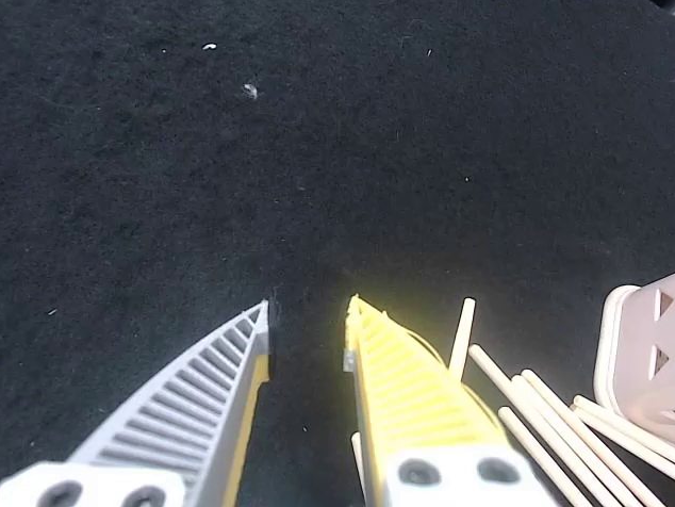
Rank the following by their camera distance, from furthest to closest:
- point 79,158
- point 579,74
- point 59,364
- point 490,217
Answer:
point 579,74
point 490,217
point 79,158
point 59,364

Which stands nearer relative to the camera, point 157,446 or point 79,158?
point 157,446

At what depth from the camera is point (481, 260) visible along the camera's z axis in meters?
0.222

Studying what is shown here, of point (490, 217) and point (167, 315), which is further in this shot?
point (490, 217)

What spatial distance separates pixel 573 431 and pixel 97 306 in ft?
0.625

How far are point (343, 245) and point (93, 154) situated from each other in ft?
0.357

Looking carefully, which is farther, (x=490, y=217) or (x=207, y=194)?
(x=490, y=217)

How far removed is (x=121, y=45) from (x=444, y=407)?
210mm

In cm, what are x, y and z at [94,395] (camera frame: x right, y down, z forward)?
(-8.2, 4.8, 16.3)

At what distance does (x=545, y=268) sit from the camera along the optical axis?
229 millimetres

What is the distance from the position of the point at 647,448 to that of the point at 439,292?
0.335 feet

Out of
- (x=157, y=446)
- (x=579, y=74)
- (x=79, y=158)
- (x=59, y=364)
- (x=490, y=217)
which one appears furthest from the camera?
(x=579, y=74)

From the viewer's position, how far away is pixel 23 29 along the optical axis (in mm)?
206

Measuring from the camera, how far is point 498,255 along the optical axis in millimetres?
226

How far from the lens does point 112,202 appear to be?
0.189 metres

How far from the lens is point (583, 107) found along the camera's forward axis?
0.911ft

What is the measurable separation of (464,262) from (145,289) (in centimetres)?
13.5

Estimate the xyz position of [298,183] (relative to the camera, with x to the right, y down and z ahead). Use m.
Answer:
(-0.017, -0.031, 0.214)

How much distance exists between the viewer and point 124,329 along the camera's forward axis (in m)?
0.173

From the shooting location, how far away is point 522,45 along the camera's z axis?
28.4cm

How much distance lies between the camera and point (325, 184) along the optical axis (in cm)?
21.7

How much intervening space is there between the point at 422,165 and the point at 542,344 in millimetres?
97

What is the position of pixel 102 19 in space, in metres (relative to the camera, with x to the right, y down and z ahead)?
(-0.108, -0.107, 0.218)
